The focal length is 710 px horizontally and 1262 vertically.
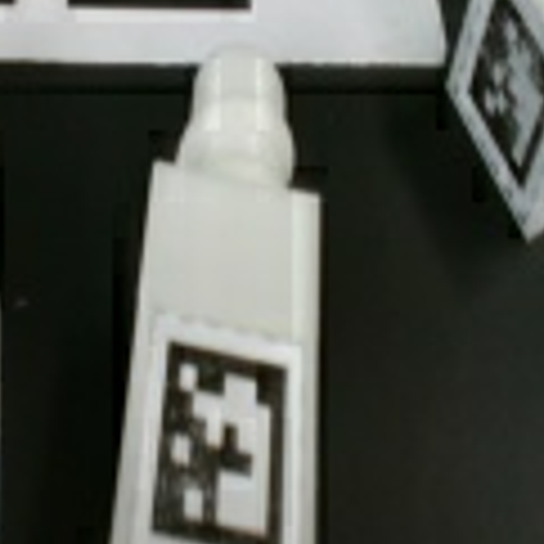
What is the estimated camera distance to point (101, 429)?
139mm

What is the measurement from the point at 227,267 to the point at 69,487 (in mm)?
42

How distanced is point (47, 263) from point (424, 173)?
8.8 centimetres

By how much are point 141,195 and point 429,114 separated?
7.1cm

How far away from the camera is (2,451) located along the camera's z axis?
134 millimetres

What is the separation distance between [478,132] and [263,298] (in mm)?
80

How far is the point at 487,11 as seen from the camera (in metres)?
0.167

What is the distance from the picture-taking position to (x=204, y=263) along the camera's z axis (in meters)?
0.120

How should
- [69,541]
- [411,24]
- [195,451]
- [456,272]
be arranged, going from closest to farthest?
[195,451]
[69,541]
[456,272]
[411,24]

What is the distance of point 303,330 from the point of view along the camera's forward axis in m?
0.118

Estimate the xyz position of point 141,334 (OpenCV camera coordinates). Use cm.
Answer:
(-2.1, 0.6, 11.3)

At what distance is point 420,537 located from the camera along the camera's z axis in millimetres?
141

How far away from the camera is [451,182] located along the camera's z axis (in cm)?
17.3

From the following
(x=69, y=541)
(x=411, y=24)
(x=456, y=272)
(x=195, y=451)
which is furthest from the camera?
(x=411, y=24)

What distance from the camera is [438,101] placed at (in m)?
0.182

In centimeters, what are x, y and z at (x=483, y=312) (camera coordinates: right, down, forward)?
(4.6, 0.5, 16.1)

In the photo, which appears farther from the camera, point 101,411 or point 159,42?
point 159,42

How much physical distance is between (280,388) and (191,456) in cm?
1.6

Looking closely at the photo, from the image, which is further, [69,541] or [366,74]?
[366,74]

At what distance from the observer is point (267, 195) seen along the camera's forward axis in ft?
0.413

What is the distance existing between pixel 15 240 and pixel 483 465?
102 millimetres

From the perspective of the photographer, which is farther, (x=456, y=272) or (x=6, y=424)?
(x=456, y=272)

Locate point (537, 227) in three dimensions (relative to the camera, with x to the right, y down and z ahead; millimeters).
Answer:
(59, -6, 169)
